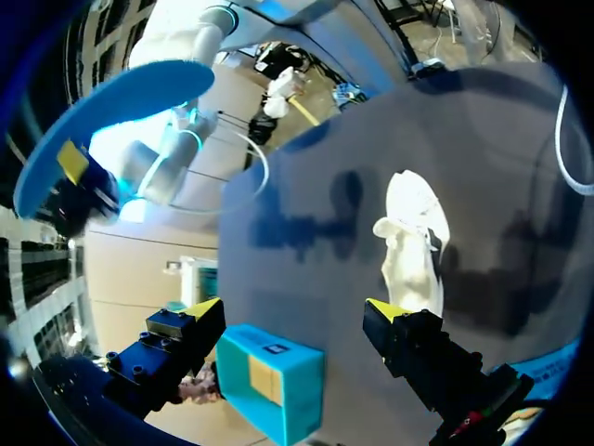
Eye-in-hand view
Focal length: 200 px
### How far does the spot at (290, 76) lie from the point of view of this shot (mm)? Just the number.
1787

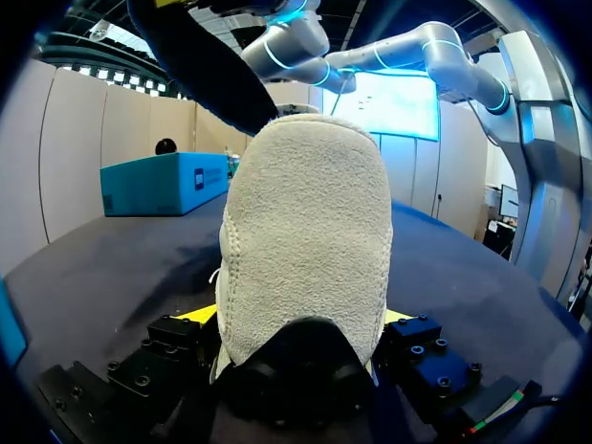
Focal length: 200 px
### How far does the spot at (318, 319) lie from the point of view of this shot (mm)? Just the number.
68

